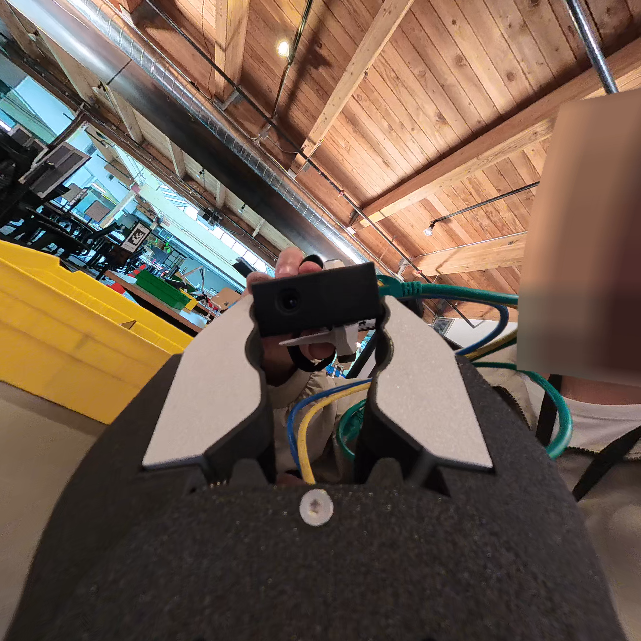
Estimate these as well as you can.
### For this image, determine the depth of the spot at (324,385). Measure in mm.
Seen from the camera, the spot at (324,385) lies at a depth of 410 mm.

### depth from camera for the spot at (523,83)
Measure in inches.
The distance between the lens and the spot at (523,83) is 79.3 in.

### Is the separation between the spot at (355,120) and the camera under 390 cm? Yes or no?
Yes

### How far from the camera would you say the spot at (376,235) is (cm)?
The estimated depth of the spot at (376,235) from the camera is 456.2 cm.

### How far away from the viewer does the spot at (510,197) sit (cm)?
From where the picture was taken, the spot at (510,197) is about 285.5 cm away.

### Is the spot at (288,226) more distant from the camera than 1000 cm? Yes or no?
No

